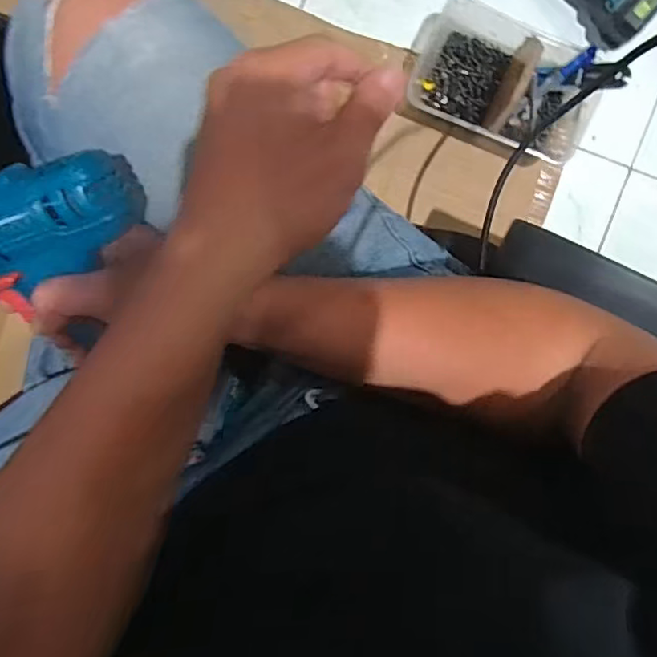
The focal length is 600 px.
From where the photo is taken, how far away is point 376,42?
59.6 cm

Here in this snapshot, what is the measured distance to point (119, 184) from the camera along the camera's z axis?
0.371 meters

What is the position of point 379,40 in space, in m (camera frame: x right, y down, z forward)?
(0.056, -0.312, 0.597)

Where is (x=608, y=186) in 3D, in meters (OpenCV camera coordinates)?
(0.320, -0.162, 0.616)

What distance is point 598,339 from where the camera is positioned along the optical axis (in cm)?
31.4

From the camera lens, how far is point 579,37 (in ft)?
1.842

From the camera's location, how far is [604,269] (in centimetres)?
38.2

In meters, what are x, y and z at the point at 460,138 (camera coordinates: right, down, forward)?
(0.142, -0.205, 0.597)

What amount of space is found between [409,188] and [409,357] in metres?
0.325

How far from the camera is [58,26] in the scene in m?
0.425

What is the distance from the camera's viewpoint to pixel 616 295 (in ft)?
1.265

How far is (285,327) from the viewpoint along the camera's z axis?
0.384m

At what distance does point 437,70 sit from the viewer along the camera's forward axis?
575mm
